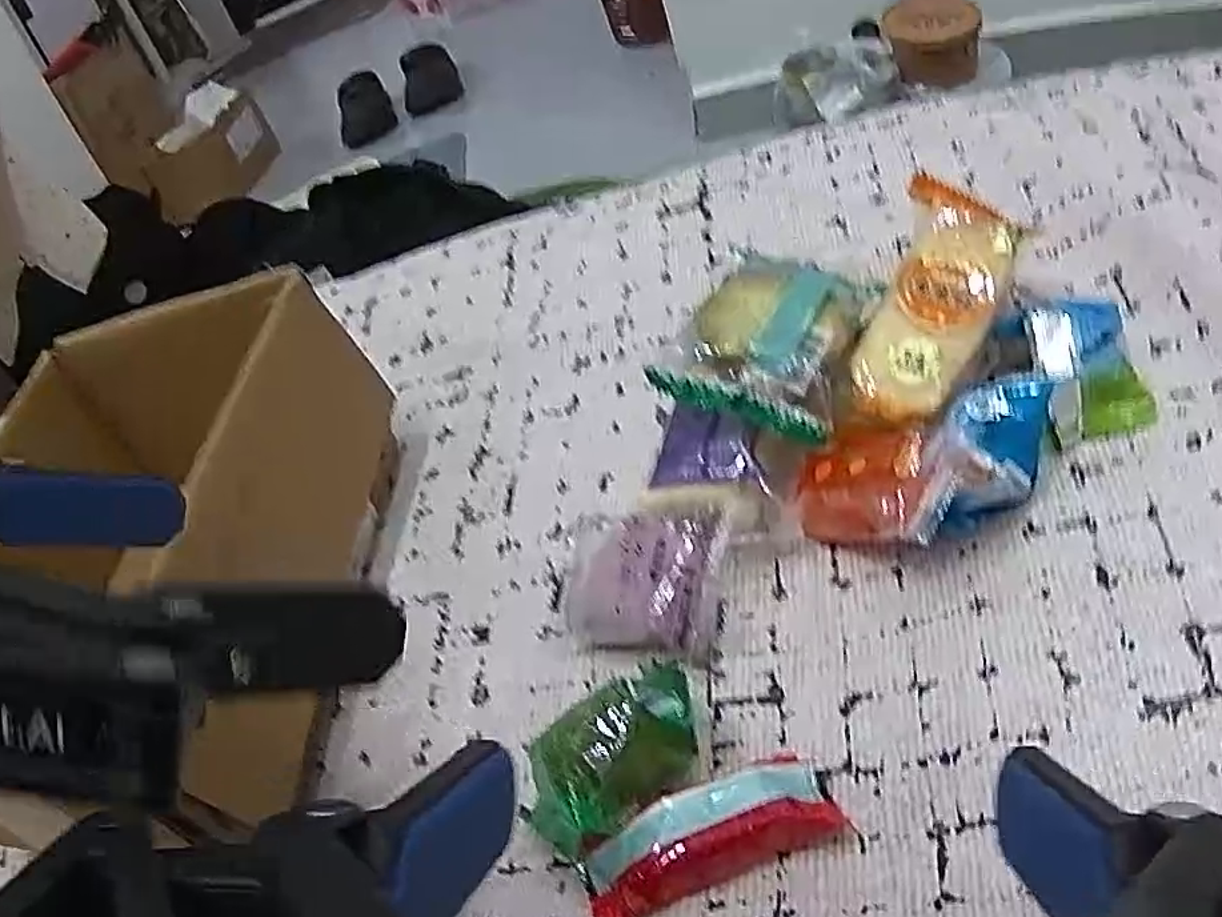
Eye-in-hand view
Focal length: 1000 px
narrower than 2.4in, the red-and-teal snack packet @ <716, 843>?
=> yes
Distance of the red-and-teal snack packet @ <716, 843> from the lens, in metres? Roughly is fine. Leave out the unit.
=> 0.25
